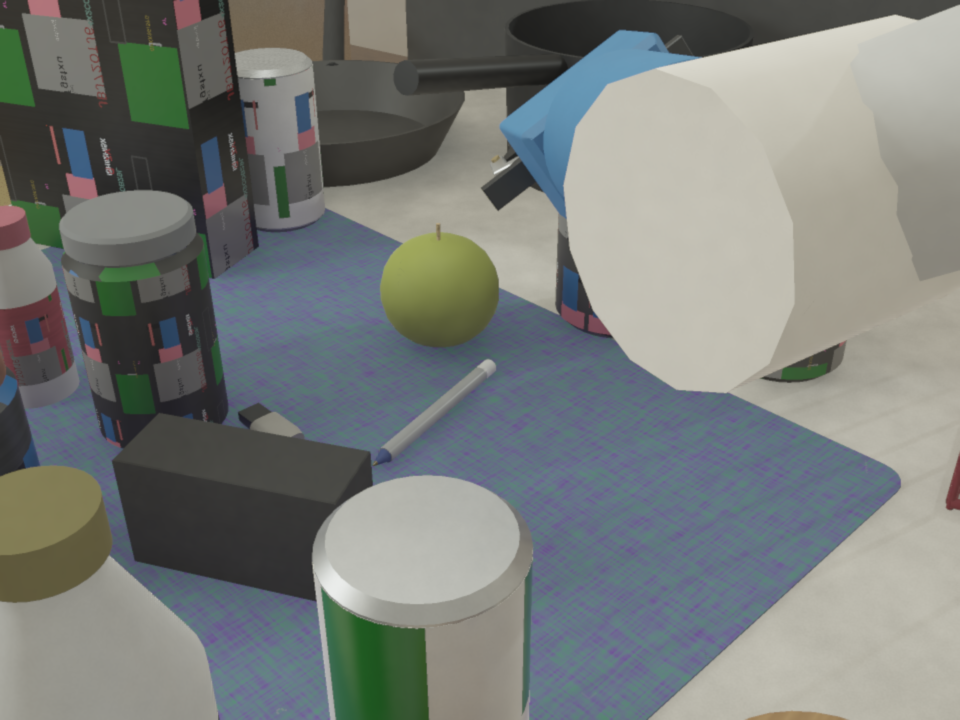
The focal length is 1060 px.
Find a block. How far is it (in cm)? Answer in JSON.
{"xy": [233, 500], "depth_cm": 44.8}
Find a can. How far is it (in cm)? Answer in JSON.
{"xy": [281, 137], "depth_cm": 75.9}
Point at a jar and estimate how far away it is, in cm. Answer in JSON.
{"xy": [143, 311], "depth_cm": 51.1}
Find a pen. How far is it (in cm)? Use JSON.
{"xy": [434, 413], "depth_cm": 57.7}
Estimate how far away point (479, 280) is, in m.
0.619
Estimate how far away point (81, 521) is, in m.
0.223
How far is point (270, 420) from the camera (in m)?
0.564
